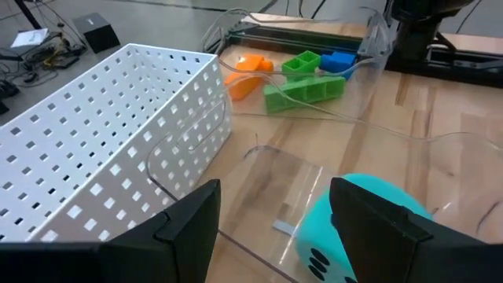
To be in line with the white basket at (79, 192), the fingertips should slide fourteen centimetres to the left.
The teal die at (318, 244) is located ten centimetres from the end effector's fingertips.
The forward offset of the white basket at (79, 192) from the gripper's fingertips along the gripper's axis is six centimetres.
